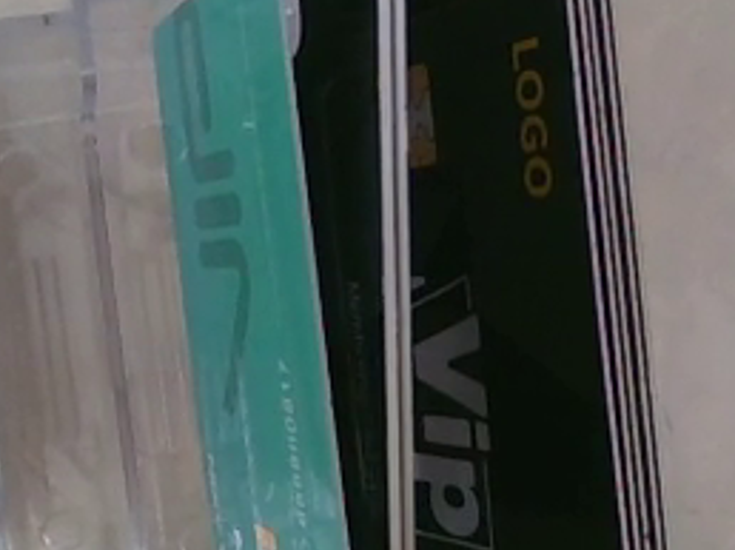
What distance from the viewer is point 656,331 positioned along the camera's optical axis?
0.226 meters

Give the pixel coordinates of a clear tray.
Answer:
(44, 312)

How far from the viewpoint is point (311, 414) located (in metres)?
0.125

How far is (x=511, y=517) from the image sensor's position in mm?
109

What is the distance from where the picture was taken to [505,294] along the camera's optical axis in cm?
10.7

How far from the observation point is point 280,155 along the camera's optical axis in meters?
0.122

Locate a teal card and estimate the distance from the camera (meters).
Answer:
(246, 312), 0.138 meters

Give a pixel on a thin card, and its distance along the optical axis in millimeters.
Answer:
[497, 255], 107 millimeters

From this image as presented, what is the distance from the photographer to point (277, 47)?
120mm

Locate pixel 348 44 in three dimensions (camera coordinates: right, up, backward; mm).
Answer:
(-2, 24, -114)

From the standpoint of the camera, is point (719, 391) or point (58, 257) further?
point (719, 391)

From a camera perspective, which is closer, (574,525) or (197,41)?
(574,525)

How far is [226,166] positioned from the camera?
137 millimetres

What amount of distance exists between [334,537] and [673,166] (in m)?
0.131

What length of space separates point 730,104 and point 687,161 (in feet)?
0.049

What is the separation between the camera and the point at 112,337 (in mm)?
206

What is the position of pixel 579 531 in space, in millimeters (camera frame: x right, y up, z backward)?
(20, -24, -103)

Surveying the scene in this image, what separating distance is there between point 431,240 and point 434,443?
0.070 feet

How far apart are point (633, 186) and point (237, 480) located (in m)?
0.113
